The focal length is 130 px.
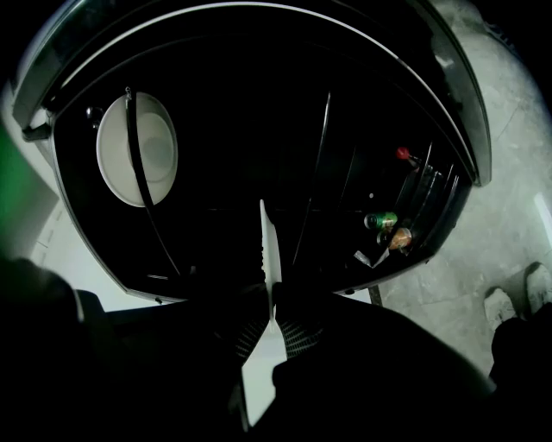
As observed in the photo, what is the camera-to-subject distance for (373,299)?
23.63 inches

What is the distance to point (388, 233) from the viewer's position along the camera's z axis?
309 millimetres

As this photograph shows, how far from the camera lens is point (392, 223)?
1.102ft

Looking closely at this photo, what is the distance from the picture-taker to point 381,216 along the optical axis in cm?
34.1

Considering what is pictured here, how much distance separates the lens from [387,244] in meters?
0.229

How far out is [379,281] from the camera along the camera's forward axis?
0.254 metres

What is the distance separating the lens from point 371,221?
36.2cm
